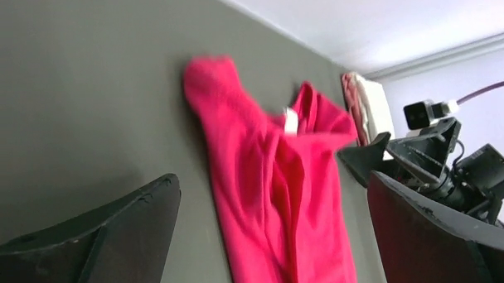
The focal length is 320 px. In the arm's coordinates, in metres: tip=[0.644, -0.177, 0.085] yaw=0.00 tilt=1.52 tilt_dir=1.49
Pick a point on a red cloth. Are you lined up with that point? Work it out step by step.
Red cloth: pixel (278, 269)
Spot straight below the gripper: (186, 202)
Error right in the image: about 0.086 m
Error up in the image: about -0.018 m
Image right, in the arm's axes = (cos(yaw), sin(yaw)) = (cos(0.00), sin(0.00)) = (1.000, 0.000)
Image up, in the arm's axes = (-sin(yaw), cos(yaw)) = (0.000, 1.000)
Move = error right * image right + error up * image up = 0.086 * (1.000, 0.000) + (-0.018) * (0.000, 1.000) = (0.086, -0.018) m
Target = tip + move = (0.644, -0.177) + (0.086, -0.018) = (0.730, -0.195) m
Length of the move = sqrt(0.086^2 + (-0.018)^2) = 0.088 m
Lined up (within 0.02 m)? 0.088 >= 0.02, so no
